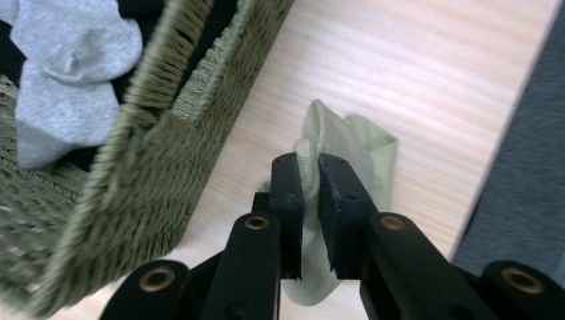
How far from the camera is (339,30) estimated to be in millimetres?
217

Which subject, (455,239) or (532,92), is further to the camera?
(532,92)

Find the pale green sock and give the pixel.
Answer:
(347,143)

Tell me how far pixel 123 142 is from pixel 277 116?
12.8 centimetres

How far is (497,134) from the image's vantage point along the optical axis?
8.01 inches

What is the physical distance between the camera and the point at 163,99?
0.11m

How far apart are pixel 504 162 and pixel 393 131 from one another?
78.7cm

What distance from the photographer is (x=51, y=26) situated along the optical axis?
205 mm

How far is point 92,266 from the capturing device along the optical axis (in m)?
0.12

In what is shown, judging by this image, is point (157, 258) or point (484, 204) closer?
point (157, 258)

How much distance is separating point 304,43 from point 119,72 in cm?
13.9

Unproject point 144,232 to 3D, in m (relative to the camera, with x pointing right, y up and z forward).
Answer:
(-0.074, -0.039, 0.155)

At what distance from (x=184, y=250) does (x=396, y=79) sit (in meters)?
0.20

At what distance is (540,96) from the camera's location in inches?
31.03

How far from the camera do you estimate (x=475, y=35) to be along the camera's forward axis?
20.8 centimetres

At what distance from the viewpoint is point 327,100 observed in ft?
0.70

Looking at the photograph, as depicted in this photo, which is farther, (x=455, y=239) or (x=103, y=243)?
(x=455, y=239)

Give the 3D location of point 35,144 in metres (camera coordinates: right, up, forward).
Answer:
(-0.175, 0.011, 0.204)

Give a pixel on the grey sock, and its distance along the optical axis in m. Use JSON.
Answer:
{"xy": [65, 74], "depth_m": 0.201}

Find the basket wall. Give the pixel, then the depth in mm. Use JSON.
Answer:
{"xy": [133, 200], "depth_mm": 130}
